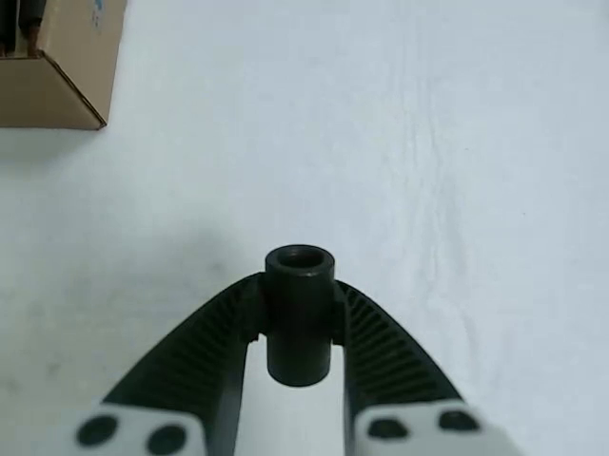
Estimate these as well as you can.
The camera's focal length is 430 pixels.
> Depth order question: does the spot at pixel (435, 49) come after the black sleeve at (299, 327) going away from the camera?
Yes
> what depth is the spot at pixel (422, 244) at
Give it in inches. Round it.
Its depth is about 7in.
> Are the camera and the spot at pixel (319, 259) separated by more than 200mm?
No
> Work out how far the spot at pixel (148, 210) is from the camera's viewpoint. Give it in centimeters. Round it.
Approximately 19cm.
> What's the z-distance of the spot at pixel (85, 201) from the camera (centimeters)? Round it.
Around 19cm.
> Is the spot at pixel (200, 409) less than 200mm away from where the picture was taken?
Yes
